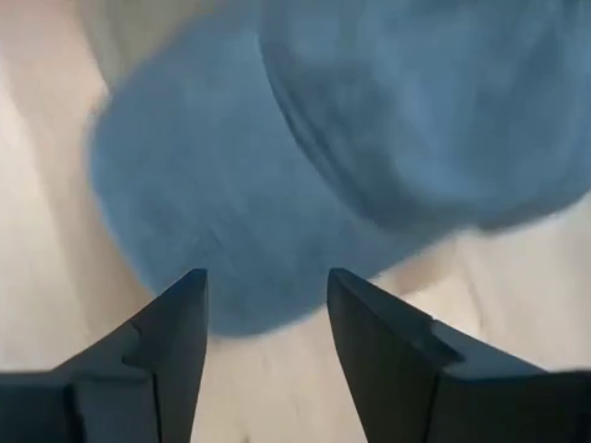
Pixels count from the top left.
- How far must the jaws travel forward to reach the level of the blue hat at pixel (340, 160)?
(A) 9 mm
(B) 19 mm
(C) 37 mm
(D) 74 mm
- (C) 37 mm
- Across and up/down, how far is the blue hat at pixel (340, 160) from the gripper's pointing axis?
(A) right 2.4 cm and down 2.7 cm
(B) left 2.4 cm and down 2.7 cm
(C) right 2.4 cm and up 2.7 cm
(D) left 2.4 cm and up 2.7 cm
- (C) right 2.4 cm and up 2.7 cm
